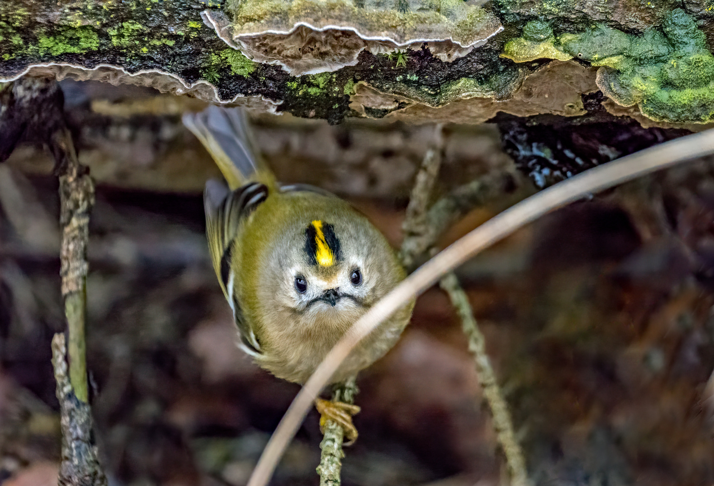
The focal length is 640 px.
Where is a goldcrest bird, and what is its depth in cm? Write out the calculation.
Position in the image: (291, 260)
Edges: (203, 112), (354, 432)
Size in pixels = sqrt((354 - 203)**2 + (432 - 112)**2) = 354 px
Physical size ~ 8.4 cm
Depth = focal length * physical size / size in pixels = 640 * 8.4 / 354 = 15.2 cm
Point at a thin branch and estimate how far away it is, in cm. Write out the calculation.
Position in the image: (75, 257)
Edges: (69, 131), (79, 398)
Size in pixels = sqrt((79 - 69)**2 + (398 - 131)**2) = 267 px
Physical size ~ 6.1 cm
Depth = focal length * physical size / size in pixels = 640 * 6.1 / 267 = 14.6 cm
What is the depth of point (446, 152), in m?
0.17
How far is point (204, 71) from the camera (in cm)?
11.3
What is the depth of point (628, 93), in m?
0.10
